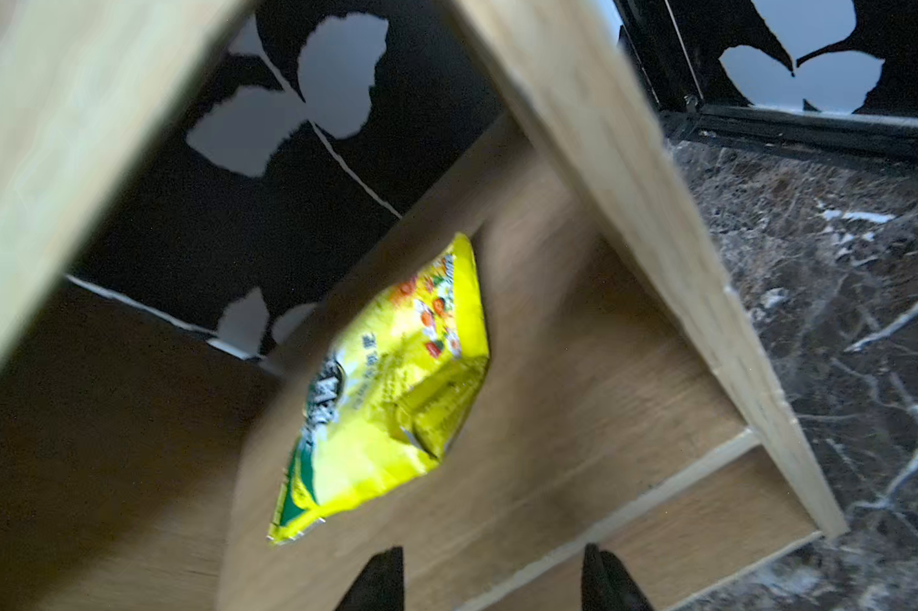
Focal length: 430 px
Q: Is the yellow fertilizer bag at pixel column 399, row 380 to the gripper's left or to its right?
A: Left.
Q: How far does the arm still need to advance before the fingertips are even with the yellow fertilizer bag? [cm]
A: About 10.5 centimeters.
